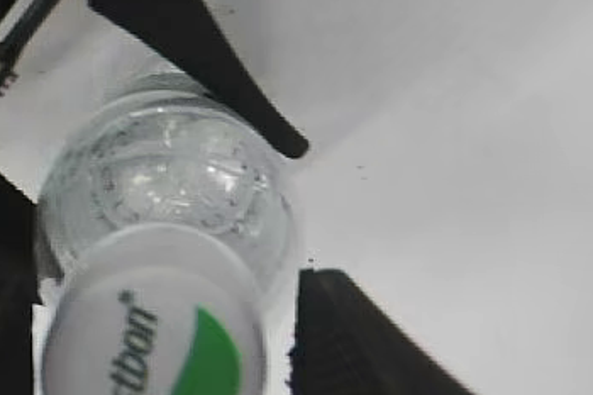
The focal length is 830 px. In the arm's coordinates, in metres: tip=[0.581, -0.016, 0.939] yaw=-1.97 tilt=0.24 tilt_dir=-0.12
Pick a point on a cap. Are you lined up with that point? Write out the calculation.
Cap: pixel (153, 373)
Where the gripper would land: (167, 337)
Gap right in the picture ≈ -0.002 m
Gap up in the picture ≈ 0.001 m
Picture right, in the arm's axes = (cos(yaw), sin(yaw)) = (cos(-1.97), sin(-1.97)) = (-0.389, -0.921)
Picture up, in the arm's axes = (-sin(yaw), cos(yaw)) = (0.921, -0.389)
Move = gap right * picture right + gap up * picture up = -0.002 * (-0.389, -0.921) + 0.001 * (0.921, -0.389) = (0.002, 0.001) m
New position = tip + move = (0.581, -0.016) + (0.002, 0.001) = (0.583, -0.015) m
Length of the move = sqrt(0.002^2 + 0.001^2) = 0.002 m
Lined up (within 0.02 m)? 0.002 < 0.02, so yes
